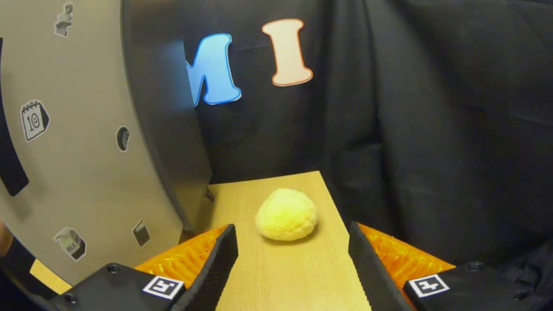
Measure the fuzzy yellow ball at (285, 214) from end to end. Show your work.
Physical size ~ 14.0 cm
Edges: (258, 211), (317, 218)
Size in the image = sqrt((317 - 258)**2 + (218 - 211)**2) = 59 px
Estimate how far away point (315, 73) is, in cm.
90.1
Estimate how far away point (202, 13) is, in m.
0.78
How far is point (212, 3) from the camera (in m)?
0.78
